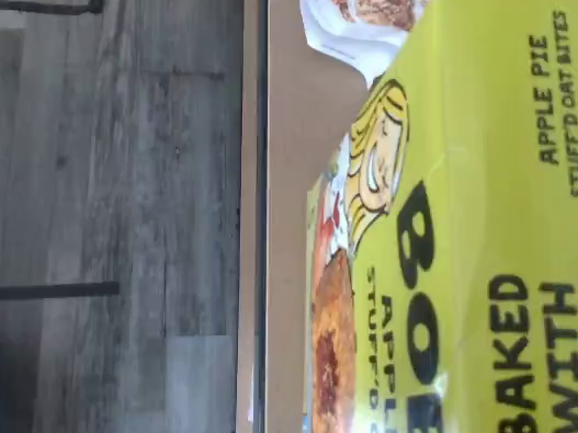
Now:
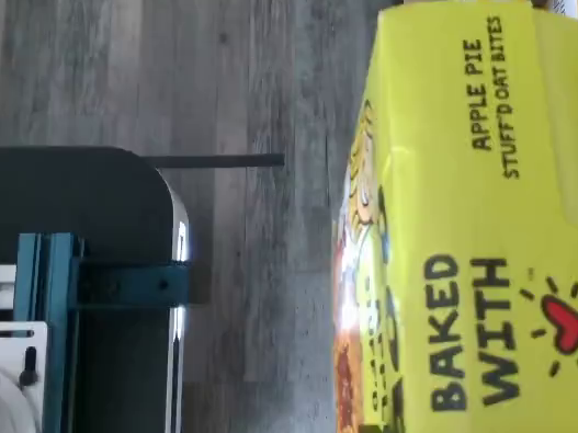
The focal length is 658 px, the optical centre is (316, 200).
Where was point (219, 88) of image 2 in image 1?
[54, 213]
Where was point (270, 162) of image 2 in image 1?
[104, 291]
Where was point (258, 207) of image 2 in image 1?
[89, 340]
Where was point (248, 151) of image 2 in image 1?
[81, 280]
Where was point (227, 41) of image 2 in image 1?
[65, 164]
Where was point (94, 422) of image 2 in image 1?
out of view
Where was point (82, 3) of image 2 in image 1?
out of view
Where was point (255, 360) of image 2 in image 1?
out of view
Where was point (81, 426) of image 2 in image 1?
out of view
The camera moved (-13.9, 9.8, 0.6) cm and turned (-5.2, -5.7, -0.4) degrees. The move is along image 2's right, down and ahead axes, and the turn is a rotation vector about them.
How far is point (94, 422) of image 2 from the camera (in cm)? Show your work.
In image 1: out of view, so can't triangulate
Depth by eye ≈ 58.3 cm
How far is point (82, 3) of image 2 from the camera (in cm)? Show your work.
In image 1: out of view, so can't triangulate
Depth by eye ≈ 103.3 cm
